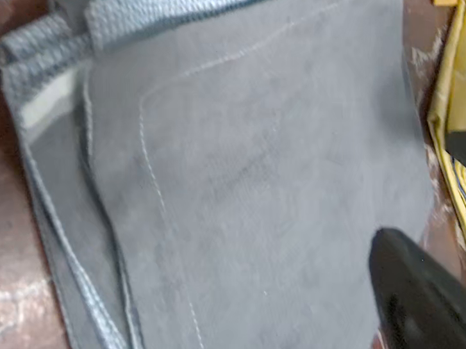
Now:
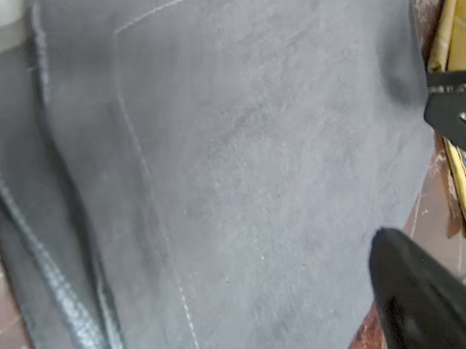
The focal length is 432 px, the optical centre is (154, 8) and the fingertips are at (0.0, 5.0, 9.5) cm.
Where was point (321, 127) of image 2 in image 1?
[317, 176]
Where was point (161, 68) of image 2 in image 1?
[176, 127]
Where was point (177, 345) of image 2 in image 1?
out of view
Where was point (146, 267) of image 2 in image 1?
[165, 292]
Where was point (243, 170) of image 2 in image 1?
[245, 213]
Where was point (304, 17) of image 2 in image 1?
[298, 79]
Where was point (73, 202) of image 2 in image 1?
[108, 235]
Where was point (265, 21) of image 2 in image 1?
[263, 84]
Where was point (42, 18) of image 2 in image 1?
[89, 91]
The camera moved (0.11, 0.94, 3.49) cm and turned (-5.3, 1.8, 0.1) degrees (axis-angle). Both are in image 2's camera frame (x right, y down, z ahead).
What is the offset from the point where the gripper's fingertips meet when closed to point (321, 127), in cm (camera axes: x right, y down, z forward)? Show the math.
Match in image 1: (317, 176)
Lens distortion: small
With the camera's turn undone = (317, 176) rotated by (5.3, -1.8, -0.1) degrees = (297, 130)
Shift in x = 297 − 321 = -24 px
Pixels from centre = 297 − 154 = 143 px
Depth = (focal length × move right − pixels from centre × move ahead) ÷ shift = (432 × 0.11 − 143 × 3.49) ÷ (-24) = (47.52 − 499.07) ÷ (-24) = -451.55 ÷ (-24) = 18.8 cm
Right of the camera ≈ 7.3 cm
Down from the camera ≈ 4.9 cm
From the fingertips = (right, down, depth) − fingertips = (7.3, 4.9, 18.8) − (0.0, 5.0, 9.5) = (7.3, -0.1, 9.3) cm
Would the fingertips close on that exact spot? no
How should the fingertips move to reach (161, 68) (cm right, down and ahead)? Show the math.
Match in image 1: (176, 127)
Lens distortion: small, but non-square pixels can throw off triangulation
Depth ≈ 13.6 cm
Right of the camera = (x − centre x) × depth ÷ focal length = (161 − 154) × 13.6 ÷ 432 = 0.2 cm
Down from the camera = (y − centre y) × depth ÷ focal length = (68 − 8) × 13.6 ÷ 432 = 1.9 cm
From the fingertips = (right, down, depth) − fingertips = (0.2, 1.9, 13.6) − (0.0, 5.0, 9.5) = (0.2, -3.1, 4.1) cm
Would the fingertips close on that exact spot? no
